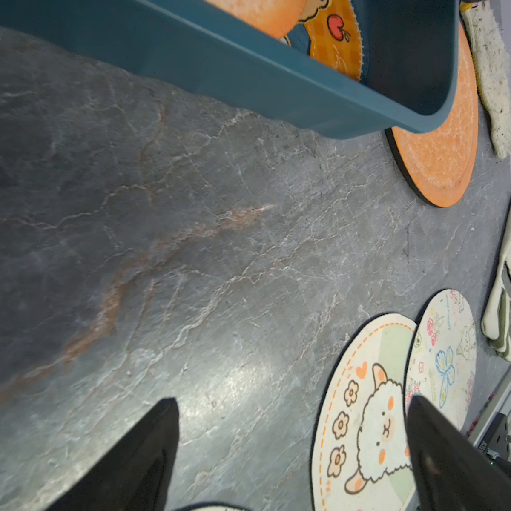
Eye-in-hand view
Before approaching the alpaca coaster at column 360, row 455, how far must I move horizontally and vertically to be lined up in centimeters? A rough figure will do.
right 6 cm; down 15 cm
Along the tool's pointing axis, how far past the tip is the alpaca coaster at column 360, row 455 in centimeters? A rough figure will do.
7 cm
